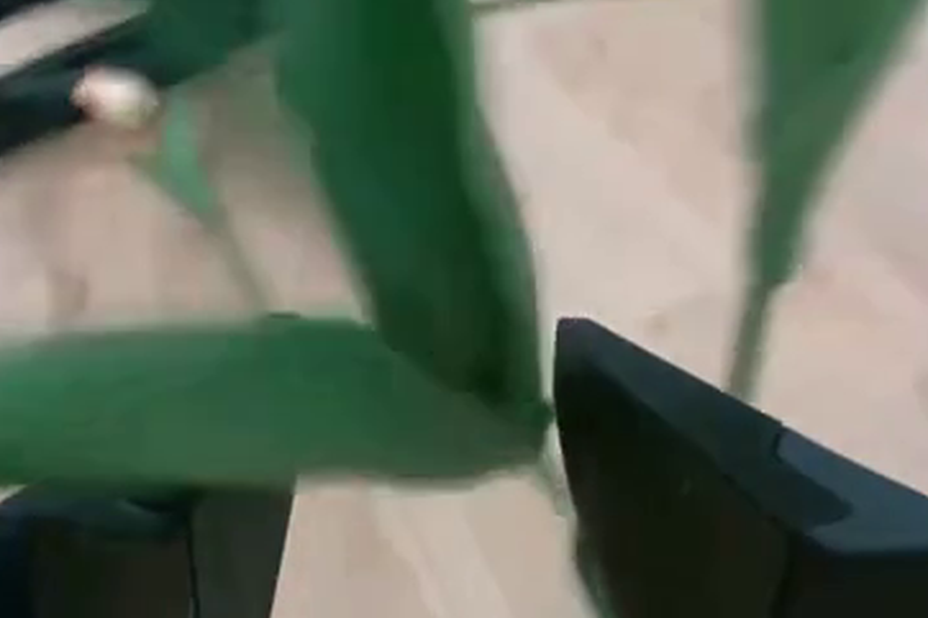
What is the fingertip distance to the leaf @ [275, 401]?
around 3.3 cm
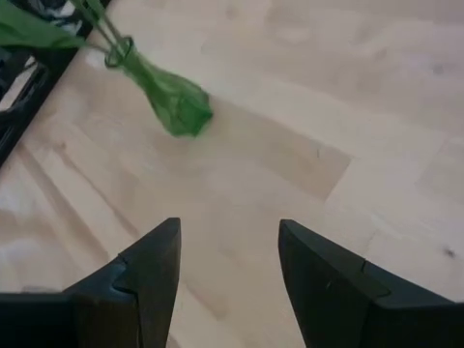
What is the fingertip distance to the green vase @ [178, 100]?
around 25.1 cm
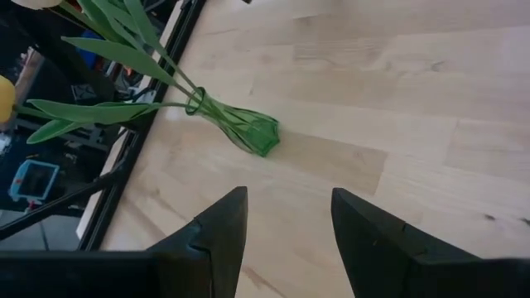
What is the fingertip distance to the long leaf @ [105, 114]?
around 18.9 cm
